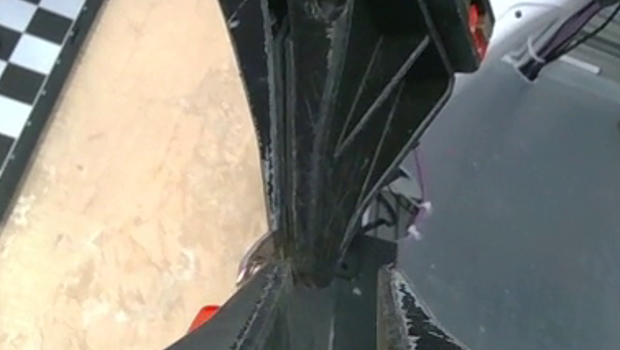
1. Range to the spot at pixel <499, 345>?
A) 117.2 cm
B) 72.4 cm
B
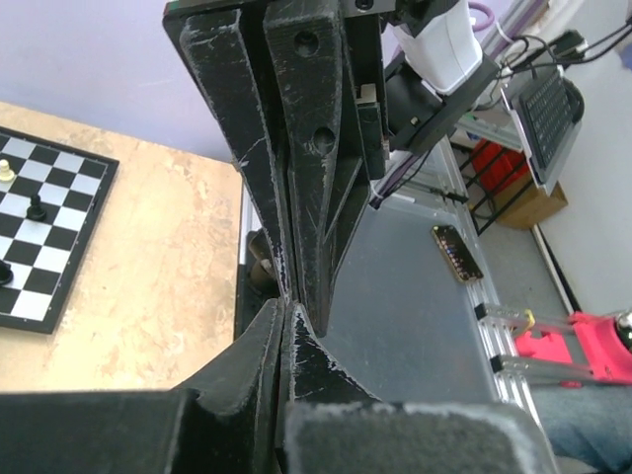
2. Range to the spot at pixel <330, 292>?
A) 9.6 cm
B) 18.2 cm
B
